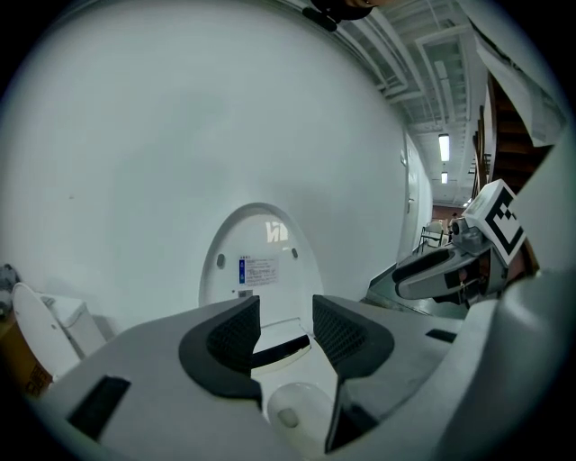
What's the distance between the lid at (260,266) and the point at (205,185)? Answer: about 33.2 centimetres
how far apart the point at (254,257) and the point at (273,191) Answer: about 26.7 centimetres
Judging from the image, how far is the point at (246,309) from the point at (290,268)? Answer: about 42.7 centimetres
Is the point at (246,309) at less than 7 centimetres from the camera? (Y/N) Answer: N
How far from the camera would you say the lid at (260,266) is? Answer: about 45.8 centimetres
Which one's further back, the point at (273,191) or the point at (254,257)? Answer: the point at (273,191)
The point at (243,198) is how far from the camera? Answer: about 47.3 centimetres
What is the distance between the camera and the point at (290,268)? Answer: about 50.7 centimetres
